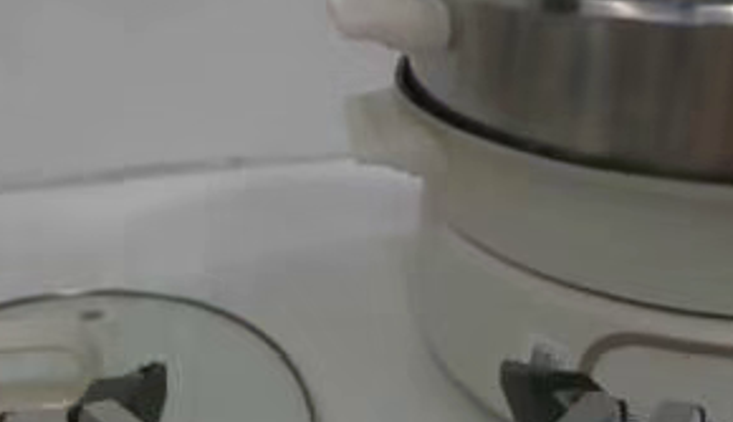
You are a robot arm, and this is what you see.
**Question:** How far is the point at (x=451, y=266) from where the picture was taken, in millimeters?
**Answer:** 397

**Question:** How far off is the point at (x=557, y=233) from whoever took this picture, in millimeters?
**Answer:** 338

**Question:** Say whether the point at (x=296, y=327) sits closer to the lens than the point at (x=496, y=137) does. Return a boolean.
**Answer:** false

**Question:** Give me the range from the camera to the point at (x=385, y=253). [millimeters]
**Answer:** 562

**Question:** What's the z-distance of the point at (x=640, y=370) from the camera, in millimeters?
**Answer:** 340

**Question:** So how far is the point at (x=385, y=253) from the point at (x=496, y=137), in millimeters?
**Answer:** 235

